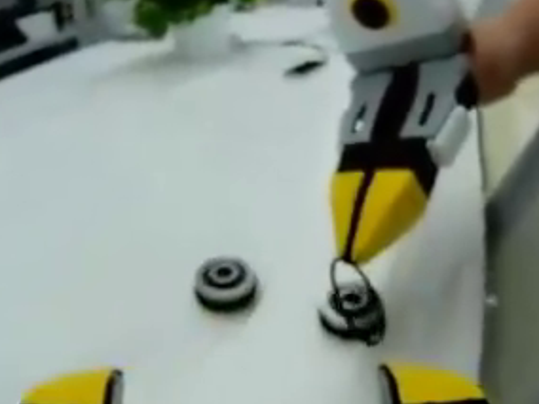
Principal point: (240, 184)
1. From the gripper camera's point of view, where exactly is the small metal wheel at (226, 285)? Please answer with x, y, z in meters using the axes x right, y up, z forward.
(-0.012, -0.067, 0.259)
